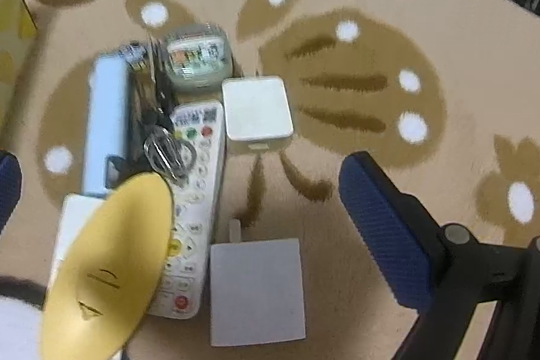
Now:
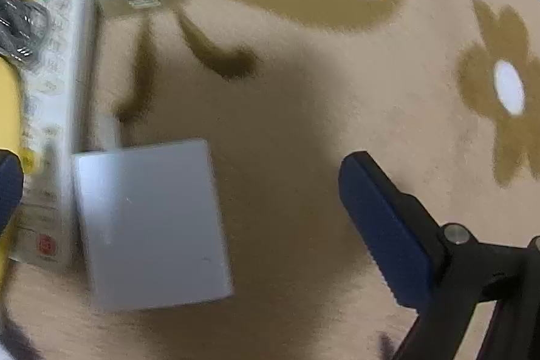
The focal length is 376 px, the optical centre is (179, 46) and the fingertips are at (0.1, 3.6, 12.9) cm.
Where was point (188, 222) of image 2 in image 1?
[283, 289]
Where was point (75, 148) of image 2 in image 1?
[209, 240]
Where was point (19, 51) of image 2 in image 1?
[174, 173]
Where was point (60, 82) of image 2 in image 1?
[202, 196]
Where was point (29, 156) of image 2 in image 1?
[176, 244]
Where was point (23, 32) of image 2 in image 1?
[177, 159]
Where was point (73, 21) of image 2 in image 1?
[213, 156]
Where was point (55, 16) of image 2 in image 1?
[199, 151]
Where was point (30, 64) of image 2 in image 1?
[180, 182]
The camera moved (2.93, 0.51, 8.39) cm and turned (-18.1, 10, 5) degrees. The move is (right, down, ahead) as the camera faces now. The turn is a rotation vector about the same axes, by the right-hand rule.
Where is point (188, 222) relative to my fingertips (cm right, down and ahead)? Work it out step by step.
In image 1: (283, 289)
Lens distortion: too large to triangulate
Depth by eye ≈ 12.5 cm
Right of the camera ≈ 0.3 cm
Down from the camera ≈ 6.4 cm
Offset = (right, down, depth) - fingertips = (0.3, 6.4, 12.5) - (0.1, 3.6, 12.9) = (0.2, 2.8, -0.4) cm
Is that point where the fingertips would close? no
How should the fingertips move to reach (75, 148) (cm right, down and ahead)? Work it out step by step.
In image 1: (209, 240)
Lens distortion: too large to triangulate
Depth by eye ≈ 14.1 cm
Right of the camera ≈ -4.1 cm
Down from the camera ≈ 4.0 cm
Offset = (right, down, depth) - fingertips = (-4.1, 4.0, 14.1) - (0.1, 3.6, 12.9) = (-4.2, 0.4, 1.2) cm
Is that point where the fingertips would close? maybe
